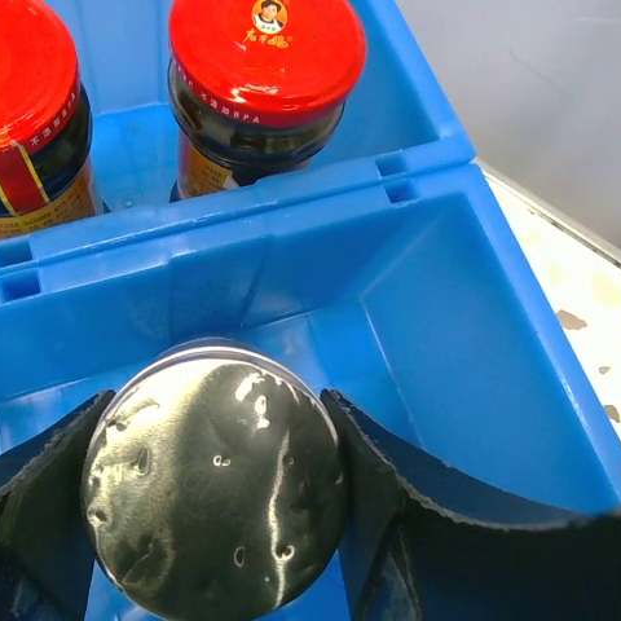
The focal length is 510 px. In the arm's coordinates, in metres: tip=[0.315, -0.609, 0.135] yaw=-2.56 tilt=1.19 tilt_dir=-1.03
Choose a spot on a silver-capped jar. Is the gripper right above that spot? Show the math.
Silver-capped jar: at (216, 485)
Going straight down, the gripper lands at: (221, 397)
Error right in the image ≈ -0.003 m
Error up in the image ≈ -0.025 m
Image right, in the arm's axes = (cos(yaw), sin(yaw)) = (cos(-2.56), sin(-2.56)) = (-0.836, -0.549)
Image up, in the arm's axes = (-sin(yaw), cos(yaw)) = (0.549, -0.836)
Move = error right · image right + error up · image up = -0.003 · (-0.836, -0.549) + (-0.025) · (0.549, -0.836) = (-0.011, 0.023) m
Goal = tip + move = (0.315, -0.609) + (-0.011, 0.023) = (0.304, -0.586) m
Length of the move = √((-0.011)² + 0.023²) = 0.025 m
Lined up (within 0.02 m)? 0.025 ≥ 0.02, so no
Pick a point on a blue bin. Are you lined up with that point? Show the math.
Blue bin: at (400, 130)
Going straight down, the gripper lands at: (221, 397)
Error right in the image ≈ 0.077 m
Error up in the image ≈ 0.121 m
Image right, in the arm's axes = (cos(yaw), sin(yaw)) = (cos(-2.56), sin(-2.56)) = (-0.836, -0.549)
Image up, in the arm's axes = (-sin(yaw), cos(yaw)) = (0.549, -0.836)
Move = error right · image right + error up · image up = 0.077 · (-0.836, -0.549) + 0.121 · (0.549, -0.836) = (0.002, -0.143) m
Goal = tip + move = (0.315, -0.609) + (0.002, -0.143) = (0.317, -0.752) m
Length of the move = √(0.002² + (-0.143)²) = 0.143 m
Lined up (within 0.02 m)? 0.143 ≥ 0.02, so no
